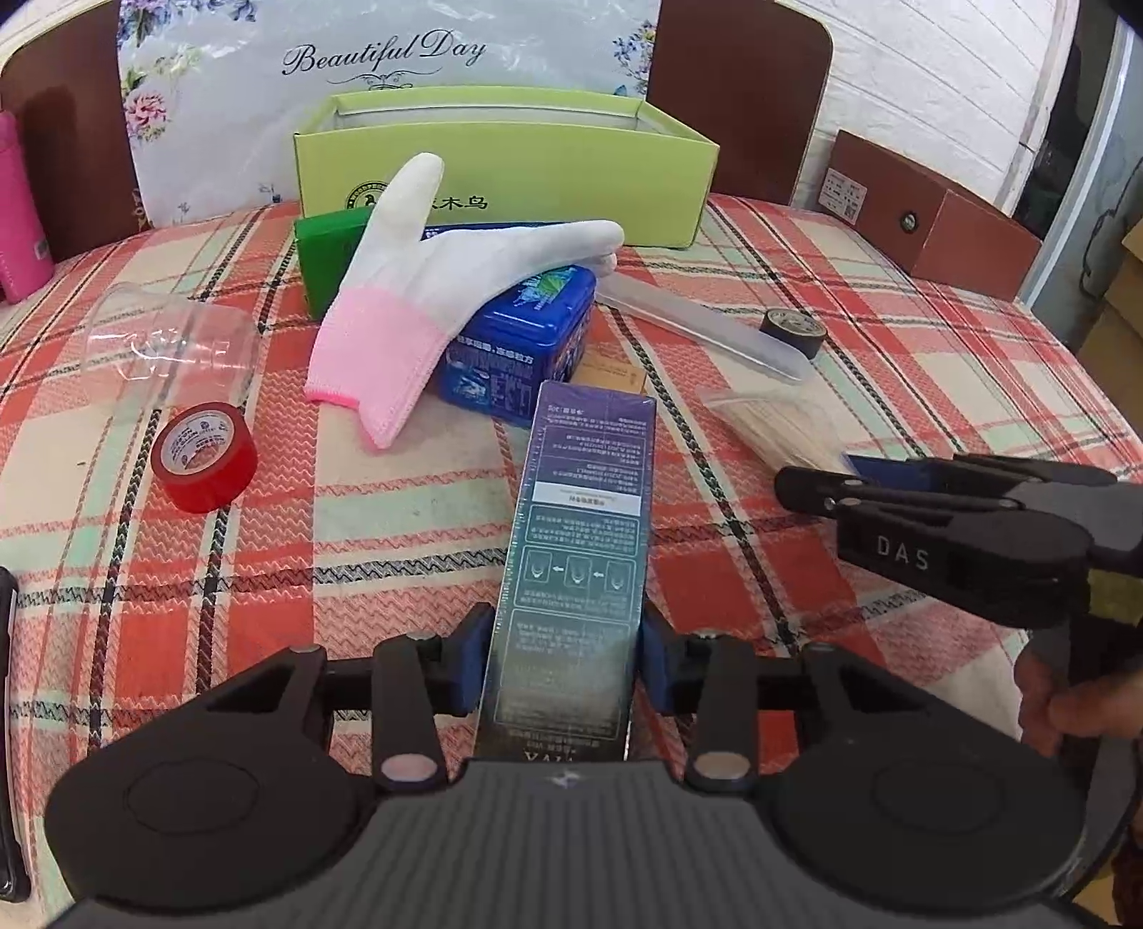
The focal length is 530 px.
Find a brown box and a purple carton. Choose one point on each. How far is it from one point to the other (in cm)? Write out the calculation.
Brown box: pixel (934, 227), depth ≈ 39.2 cm
Purple carton: pixel (561, 659), depth ≈ 12.9 cm
Gap in the image plane ≈ 47.9 cm
Depth gap = 39.2 - 12.9 = 26.3 cm
Total distance = √(gap in the image plane² + depth gap²) = √(47.9² + 26.3²) = 54.6 cm
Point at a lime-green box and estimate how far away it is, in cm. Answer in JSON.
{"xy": [526, 153], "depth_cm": 28.4}
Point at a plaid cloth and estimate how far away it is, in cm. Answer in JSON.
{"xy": [347, 547], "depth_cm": 18.0}
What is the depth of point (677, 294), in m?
0.326
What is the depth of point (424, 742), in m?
0.065
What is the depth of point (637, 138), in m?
0.287
